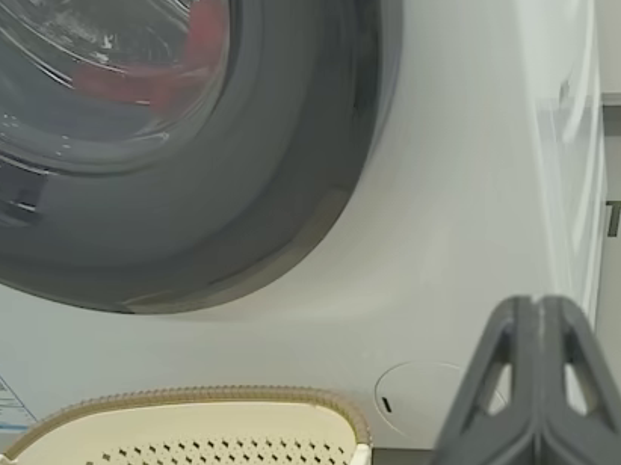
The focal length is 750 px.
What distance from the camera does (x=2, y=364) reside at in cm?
70.9

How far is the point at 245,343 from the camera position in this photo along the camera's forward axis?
0.590 meters

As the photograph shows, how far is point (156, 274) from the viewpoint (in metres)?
0.513

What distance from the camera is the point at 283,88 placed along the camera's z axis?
412 mm

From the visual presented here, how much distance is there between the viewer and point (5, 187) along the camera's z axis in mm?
546

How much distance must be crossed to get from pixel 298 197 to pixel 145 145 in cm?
13.8

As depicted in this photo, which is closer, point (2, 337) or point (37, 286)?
point (37, 286)

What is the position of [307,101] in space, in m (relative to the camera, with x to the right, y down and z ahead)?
(-0.001, -0.068, 0.403)

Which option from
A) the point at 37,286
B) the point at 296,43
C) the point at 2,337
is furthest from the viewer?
the point at 2,337

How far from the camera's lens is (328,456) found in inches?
22.01

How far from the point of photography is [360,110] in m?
0.389

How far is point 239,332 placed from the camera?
58.5cm

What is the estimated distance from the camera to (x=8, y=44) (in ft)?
1.963

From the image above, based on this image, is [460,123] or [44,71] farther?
[44,71]

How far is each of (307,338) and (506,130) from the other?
0.235 meters

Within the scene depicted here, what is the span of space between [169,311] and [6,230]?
115 mm

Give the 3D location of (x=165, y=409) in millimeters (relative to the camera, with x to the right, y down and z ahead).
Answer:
(-104, 131, 589)

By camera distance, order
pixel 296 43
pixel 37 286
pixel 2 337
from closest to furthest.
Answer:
pixel 296 43, pixel 37 286, pixel 2 337

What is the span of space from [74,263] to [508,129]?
0.300 meters

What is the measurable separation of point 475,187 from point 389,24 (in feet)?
0.377

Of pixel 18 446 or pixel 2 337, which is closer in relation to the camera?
pixel 18 446

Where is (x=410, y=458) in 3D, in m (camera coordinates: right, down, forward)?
(0.083, 0.193, 0.632)
